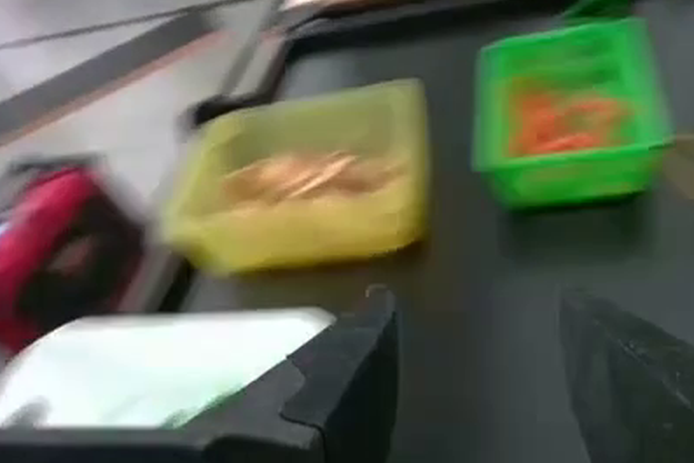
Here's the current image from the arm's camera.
If the robot picked up the green basket at (589, 56), which horizontal direction would it need to carry it to reach the yellow basket at (364, 121)? Answer: left
For the gripper to avoid the green basket at (589, 56), is the correct image-space direction down or up? Answer: down
